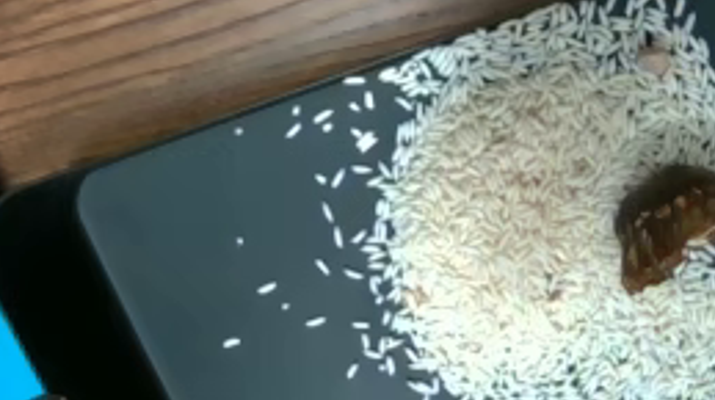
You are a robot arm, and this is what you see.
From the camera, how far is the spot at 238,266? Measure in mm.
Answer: 303 mm
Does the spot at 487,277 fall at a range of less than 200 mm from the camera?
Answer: No
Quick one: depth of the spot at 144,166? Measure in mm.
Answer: 296 mm
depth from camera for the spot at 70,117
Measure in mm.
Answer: 297 mm
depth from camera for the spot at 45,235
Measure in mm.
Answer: 292 mm
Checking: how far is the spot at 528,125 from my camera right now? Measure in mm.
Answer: 266 mm
